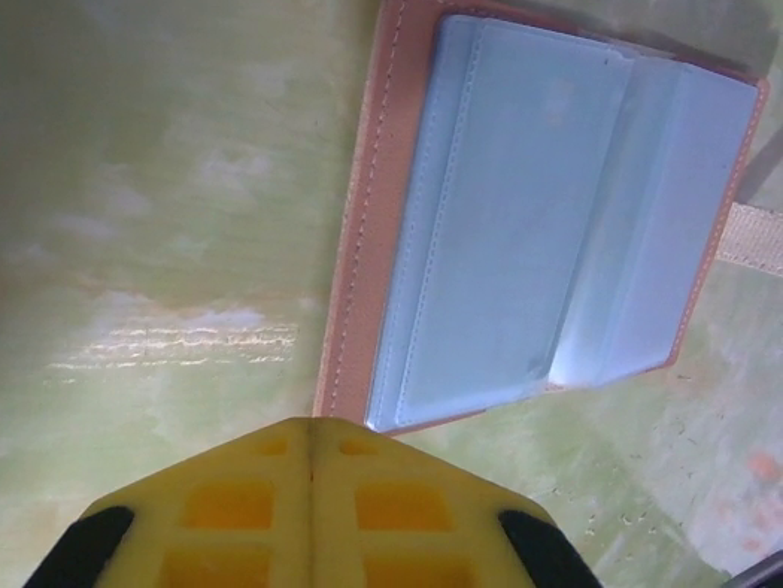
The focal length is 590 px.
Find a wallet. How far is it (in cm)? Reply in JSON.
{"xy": [546, 169], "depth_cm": 14.0}
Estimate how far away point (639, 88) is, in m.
0.15
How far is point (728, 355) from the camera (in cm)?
26.0
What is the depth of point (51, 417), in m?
0.11
